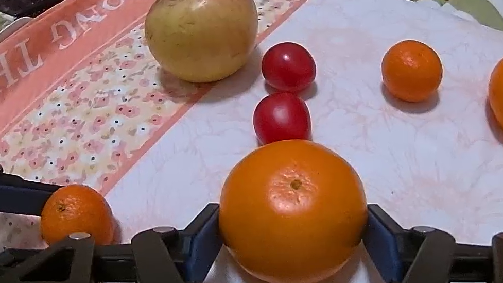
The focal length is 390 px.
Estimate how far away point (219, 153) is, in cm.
20.4
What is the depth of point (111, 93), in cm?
23.9
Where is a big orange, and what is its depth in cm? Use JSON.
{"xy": [292, 204], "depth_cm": 11.6}
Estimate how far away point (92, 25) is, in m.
0.300
